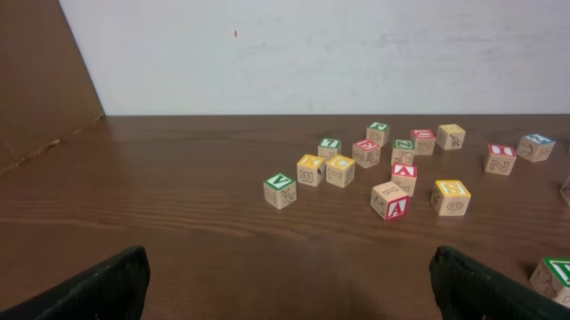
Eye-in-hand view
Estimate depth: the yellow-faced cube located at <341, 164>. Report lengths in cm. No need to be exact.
Looks like 39 cm.
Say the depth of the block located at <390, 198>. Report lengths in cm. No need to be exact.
It's 32 cm away.
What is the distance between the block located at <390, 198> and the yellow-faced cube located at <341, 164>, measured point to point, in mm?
Roughly 85 mm.
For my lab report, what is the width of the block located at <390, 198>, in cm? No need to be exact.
Just about 5 cm.
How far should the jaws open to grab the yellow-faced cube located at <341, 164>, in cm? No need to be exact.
My estimate is 4 cm.
